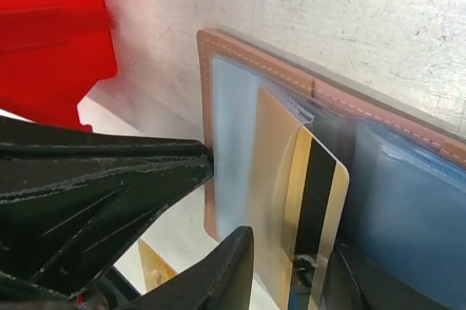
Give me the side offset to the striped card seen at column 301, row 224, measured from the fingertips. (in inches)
Right by 0.2 in

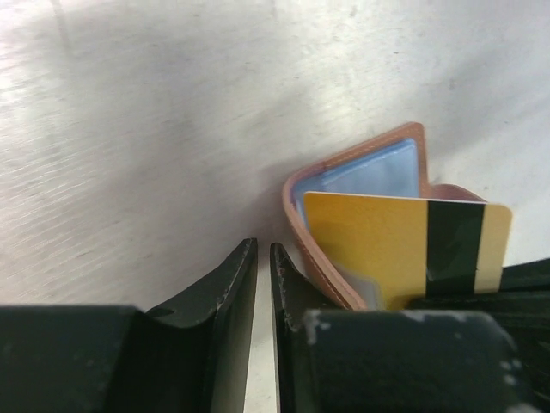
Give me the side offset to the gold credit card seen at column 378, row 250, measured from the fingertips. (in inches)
Right by 1.4 in

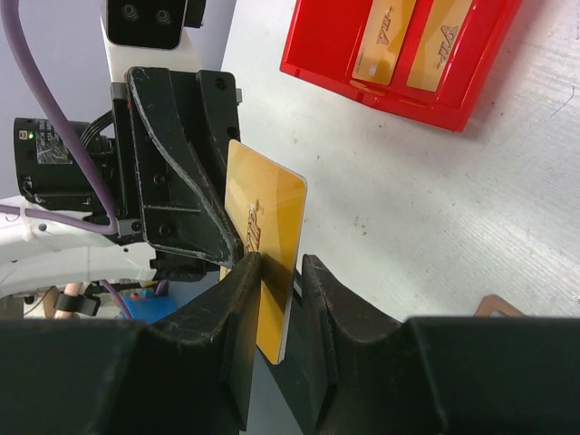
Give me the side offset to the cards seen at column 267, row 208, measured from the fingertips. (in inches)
Left by 0.2 in

